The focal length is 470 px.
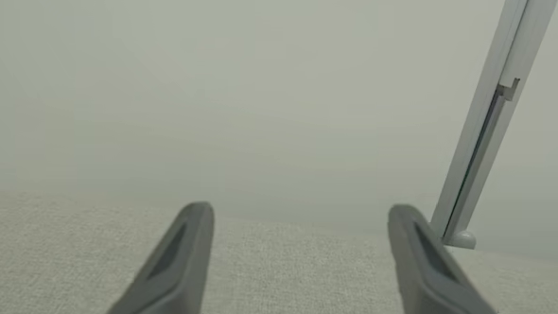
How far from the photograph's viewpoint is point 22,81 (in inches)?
28.55

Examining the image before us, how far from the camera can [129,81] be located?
713 millimetres

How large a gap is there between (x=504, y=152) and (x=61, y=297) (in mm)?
649

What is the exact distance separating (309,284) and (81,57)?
523mm

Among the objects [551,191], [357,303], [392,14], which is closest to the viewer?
[357,303]

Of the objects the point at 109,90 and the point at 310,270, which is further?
the point at 109,90

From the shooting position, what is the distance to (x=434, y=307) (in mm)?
77

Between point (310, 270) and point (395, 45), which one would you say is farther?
point (395, 45)

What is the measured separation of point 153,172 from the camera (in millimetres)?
763

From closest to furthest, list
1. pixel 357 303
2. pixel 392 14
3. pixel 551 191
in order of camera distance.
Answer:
pixel 357 303 < pixel 392 14 < pixel 551 191

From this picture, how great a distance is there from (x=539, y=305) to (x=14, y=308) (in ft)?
1.296

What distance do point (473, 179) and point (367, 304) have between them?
474 millimetres

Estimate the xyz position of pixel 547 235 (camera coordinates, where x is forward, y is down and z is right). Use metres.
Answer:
(0.760, 0.134, 0.462)

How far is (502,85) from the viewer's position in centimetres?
68.0

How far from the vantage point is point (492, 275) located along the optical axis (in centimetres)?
41.0

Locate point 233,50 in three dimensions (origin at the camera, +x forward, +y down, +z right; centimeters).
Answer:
(68.5, -15.2, -6.4)

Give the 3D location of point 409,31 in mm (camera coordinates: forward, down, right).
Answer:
(657, -177, 185)

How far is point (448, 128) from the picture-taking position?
0.702 m

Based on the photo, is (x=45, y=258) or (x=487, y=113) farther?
(x=487, y=113)

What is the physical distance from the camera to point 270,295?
34.2 centimetres

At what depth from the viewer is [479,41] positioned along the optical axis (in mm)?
654

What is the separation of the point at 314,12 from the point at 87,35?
0.324 m

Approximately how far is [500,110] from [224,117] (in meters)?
0.421
